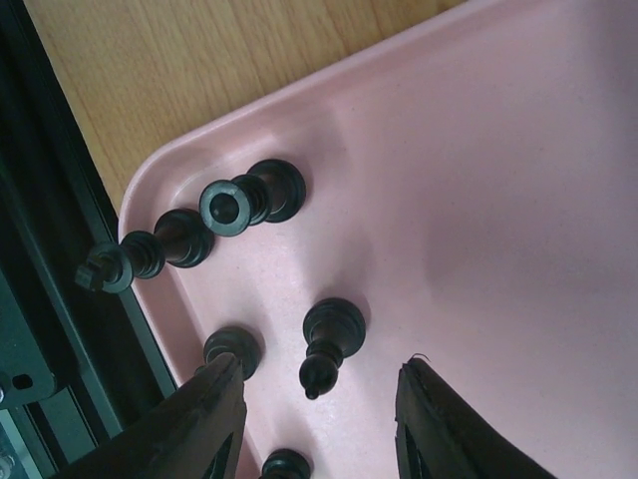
How far is the pink tray at <479, 150> from the end effector fingertips, in centimeters? Roughly is fine. Don't use digits.
seven centimetres
